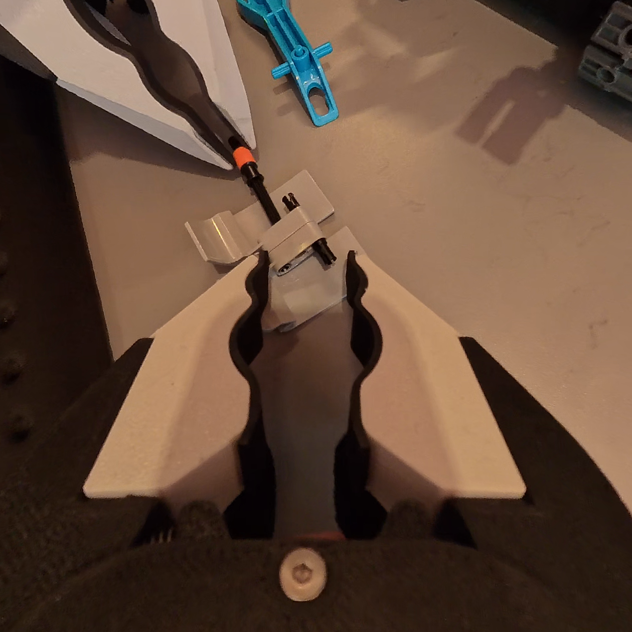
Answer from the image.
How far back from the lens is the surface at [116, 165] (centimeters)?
Around 18.6 cm
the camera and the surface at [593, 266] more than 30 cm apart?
No
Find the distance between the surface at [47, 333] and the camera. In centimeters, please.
Around 15.1 cm
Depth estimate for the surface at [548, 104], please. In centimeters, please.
Around 15.9 cm
